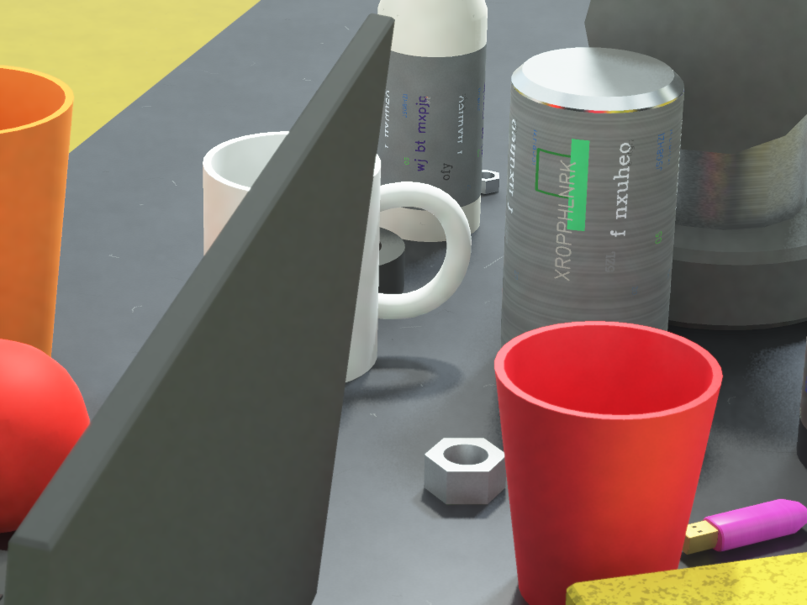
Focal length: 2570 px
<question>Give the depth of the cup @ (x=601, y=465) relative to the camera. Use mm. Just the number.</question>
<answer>810</answer>
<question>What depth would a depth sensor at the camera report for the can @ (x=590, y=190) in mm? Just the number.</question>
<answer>966</answer>
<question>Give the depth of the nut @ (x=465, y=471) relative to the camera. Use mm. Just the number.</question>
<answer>913</answer>
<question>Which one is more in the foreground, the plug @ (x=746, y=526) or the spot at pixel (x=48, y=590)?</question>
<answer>spot at pixel (x=48, y=590)</answer>
